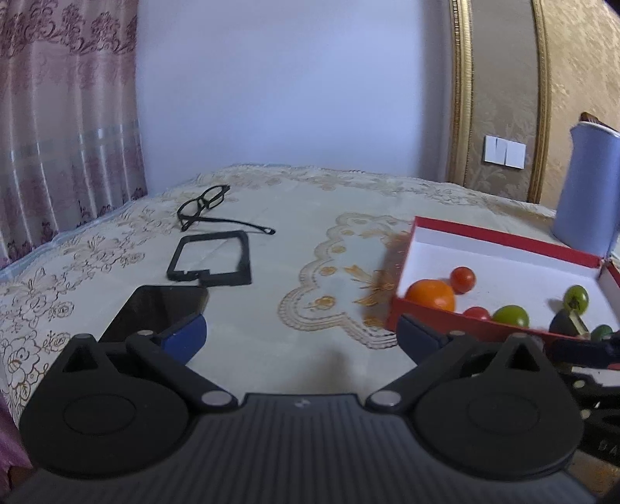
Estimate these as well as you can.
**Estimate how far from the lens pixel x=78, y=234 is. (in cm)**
39.9

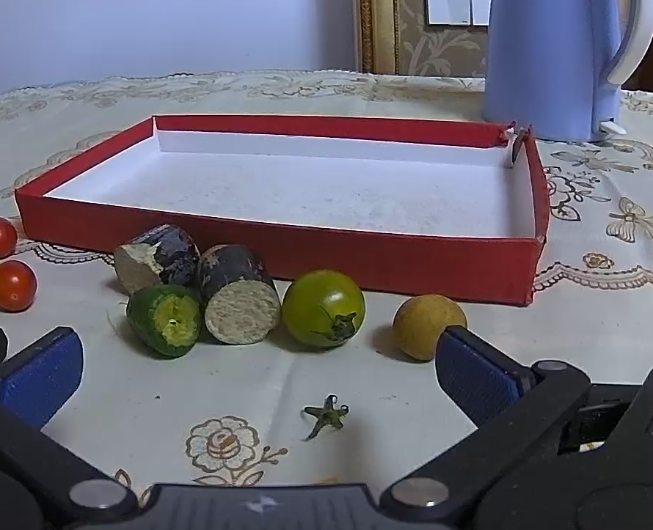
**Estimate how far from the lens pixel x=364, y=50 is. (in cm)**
98.6

